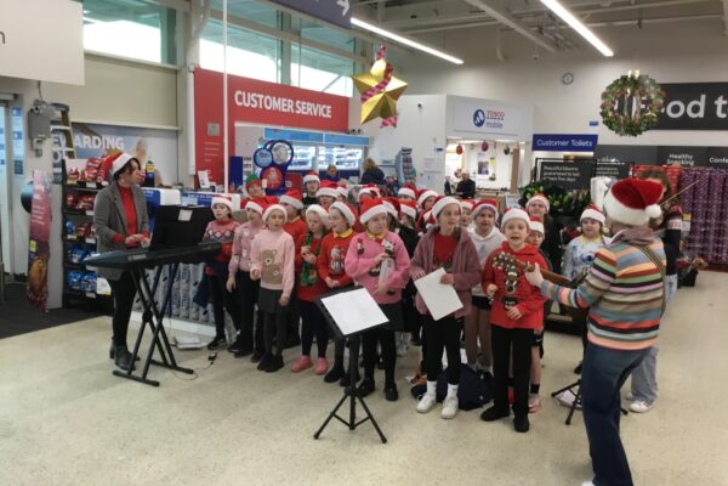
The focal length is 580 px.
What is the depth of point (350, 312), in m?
3.365
